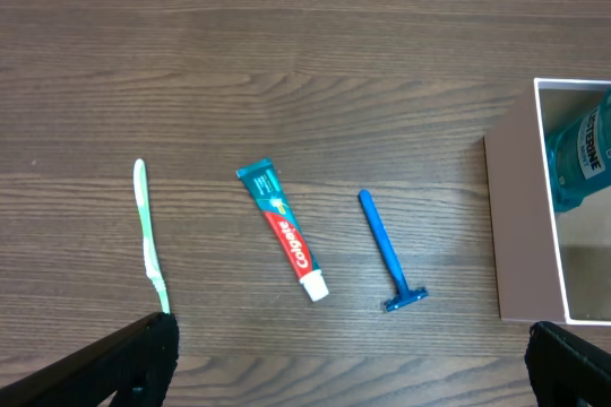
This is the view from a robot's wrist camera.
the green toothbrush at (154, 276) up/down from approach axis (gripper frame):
12.7 cm down
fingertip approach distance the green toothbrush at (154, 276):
19.1 cm
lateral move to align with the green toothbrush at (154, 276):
17.4 cm left
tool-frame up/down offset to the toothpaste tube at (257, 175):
5.8 cm down
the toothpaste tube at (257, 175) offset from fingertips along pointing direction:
25.6 cm
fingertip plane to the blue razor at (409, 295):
18.9 cm
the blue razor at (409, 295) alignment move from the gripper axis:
5.2 cm right and 14.6 cm down
